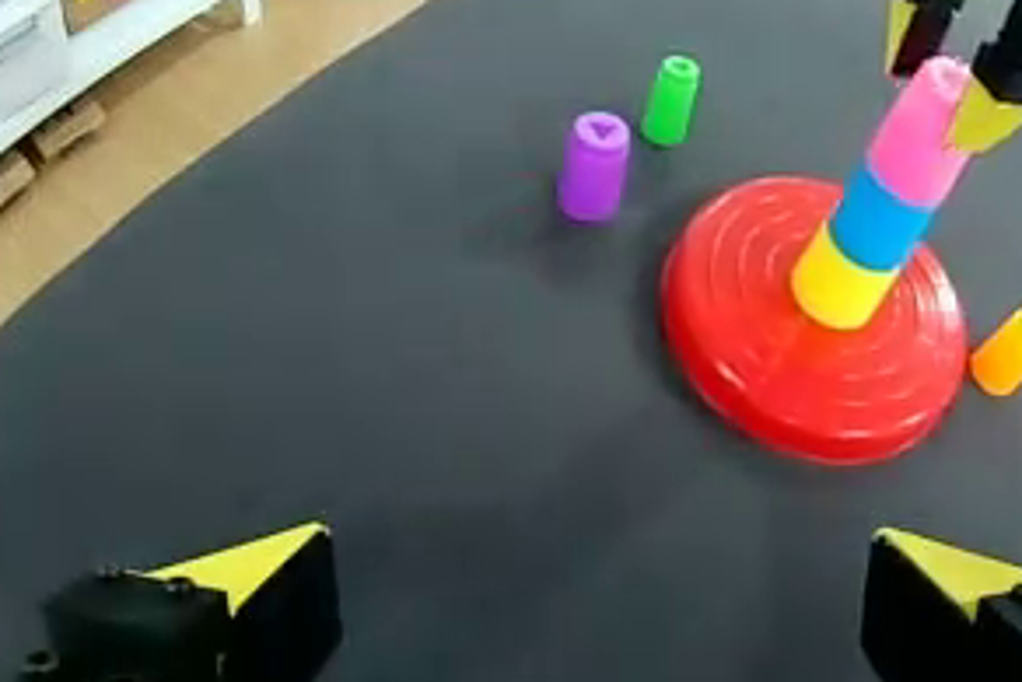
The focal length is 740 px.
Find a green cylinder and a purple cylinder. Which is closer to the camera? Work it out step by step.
Green cylinder: pixel (670, 113), depth ≈ 44.6 cm
Purple cylinder: pixel (589, 187), depth ≈ 39.4 cm
Compare the depths: 39.4 < 44.6
Closer to the camera: purple cylinder
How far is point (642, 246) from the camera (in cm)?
40.7
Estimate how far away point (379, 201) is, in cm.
39.6
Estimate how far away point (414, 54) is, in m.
0.487
